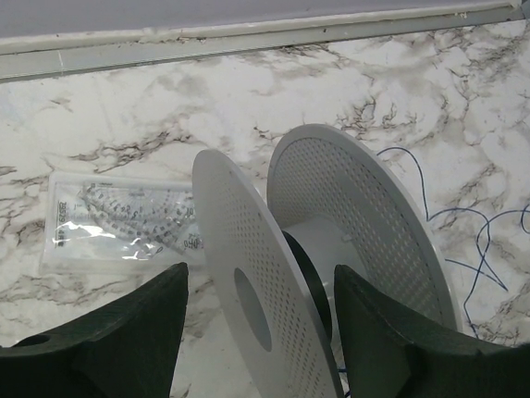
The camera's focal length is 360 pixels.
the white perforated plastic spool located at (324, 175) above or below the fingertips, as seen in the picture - Above.
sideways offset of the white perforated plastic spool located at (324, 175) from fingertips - 0.036 metres right.
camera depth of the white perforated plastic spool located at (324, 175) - 0.220 metres.
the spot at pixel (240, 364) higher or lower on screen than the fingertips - Lower.
